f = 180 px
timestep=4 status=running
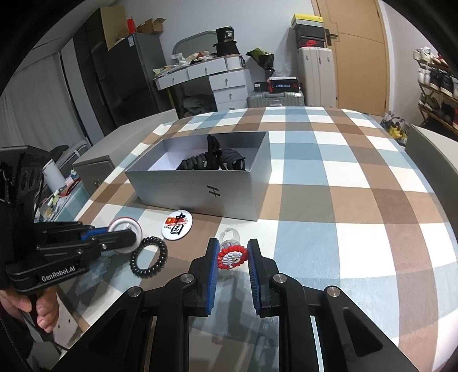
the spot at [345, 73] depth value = 1.322 metres
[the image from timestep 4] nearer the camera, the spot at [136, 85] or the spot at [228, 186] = the spot at [228, 186]
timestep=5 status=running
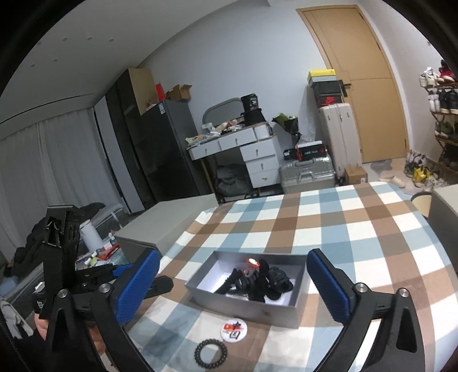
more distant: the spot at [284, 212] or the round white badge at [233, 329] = the spot at [284, 212]
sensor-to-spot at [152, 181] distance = 2.418 metres
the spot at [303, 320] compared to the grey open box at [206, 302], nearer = the spot at [303, 320]
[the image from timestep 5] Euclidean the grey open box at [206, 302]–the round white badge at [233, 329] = 0.066 metres
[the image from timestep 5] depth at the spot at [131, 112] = 2.037 metres
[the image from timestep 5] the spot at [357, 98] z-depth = 1.400 metres
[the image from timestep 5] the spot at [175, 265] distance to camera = 0.425 metres
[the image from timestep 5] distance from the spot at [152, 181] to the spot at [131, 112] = 1.114 metres
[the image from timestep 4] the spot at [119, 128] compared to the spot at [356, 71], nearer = the spot at [119, 128]
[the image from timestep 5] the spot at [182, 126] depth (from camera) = 2.024 metres
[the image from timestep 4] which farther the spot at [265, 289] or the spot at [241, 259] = the spot at [241, 259]
